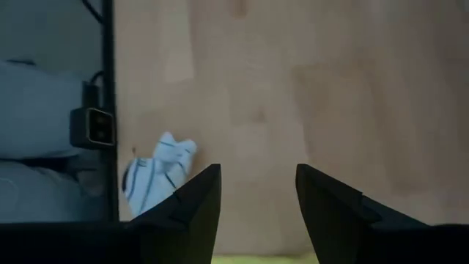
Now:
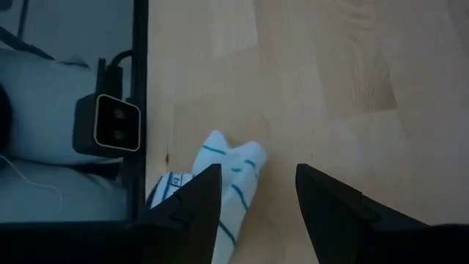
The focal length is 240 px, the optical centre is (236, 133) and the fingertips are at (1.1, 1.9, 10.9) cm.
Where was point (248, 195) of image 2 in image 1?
[186, 168]
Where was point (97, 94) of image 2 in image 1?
[86, 107]
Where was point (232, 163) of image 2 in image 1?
[177, 151]
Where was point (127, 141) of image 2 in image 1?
[106, 138]
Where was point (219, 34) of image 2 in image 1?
[168, 67]
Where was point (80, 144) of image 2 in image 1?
[75, 140]
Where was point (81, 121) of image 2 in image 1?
[76, 125]
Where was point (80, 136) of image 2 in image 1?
[76, 136]
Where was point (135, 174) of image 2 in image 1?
[107, 160]
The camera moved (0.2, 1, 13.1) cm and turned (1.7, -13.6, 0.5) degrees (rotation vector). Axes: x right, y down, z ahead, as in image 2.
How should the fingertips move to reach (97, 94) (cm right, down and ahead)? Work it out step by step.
Same point in image 1: (86, 107)
Lens distortion: small
Without the rotation = (86, 107) rotated by (-1.7, 13.6, -0.5) degrees = (156, 118)
Parallax in x = 156 - 97 = 59 px
Pixels from centre = 156 - 236 = -80 px
Depth = (focal length * move right - pixels from centre * move ahead) / parallax = (240 * 0.2 - (-80) * 13.1) / 59 = (48 - (-1048)) / 59 = 1096 / 59 = 18.6 cm
Right of the camera = (x - centre x) * depth / focal length = (97 - 236) * 18.6 / 240 = -10.8 cm
Down from the camera = (y - centre y) * depth / focal length = (94 - 133) * 18.6 / 240 = -3.0 cm
Offset = (right, down, depth) - fingertips = (-10.8, -3.0, 18.6) - (1.1, 1.9, 10.9) = (-11.9, -4.9, 7.7) cm
Between the fingers? no
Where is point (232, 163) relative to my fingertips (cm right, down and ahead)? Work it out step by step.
Same point in image 1: (177, 151)
Lens distortion: small
Without the rotation = (177, 151) rotated by (-1.7, 13.6, -0.5) degrees = (235, 158)
Parallax in y = 158 - 163 = -5 px, too small to triangulate
Depth by eye: about 14.8 cm
Right of the camera = (x - centre x) * depth / focal length = (232 - 236) * 14.8 / 240 = -0.2 cm
Down from the camera = (y - centre y) * depth / focal length = (163 - 133) * 14.8 / 240 = 1.9 cm
Offset = (right, down, depth) - fingertips = (-0.2, 1.9, 14.8) - (1.1, 1.9, 10.9) = (-1.3, 0.0, 3.9) cm
Between the fingers? no
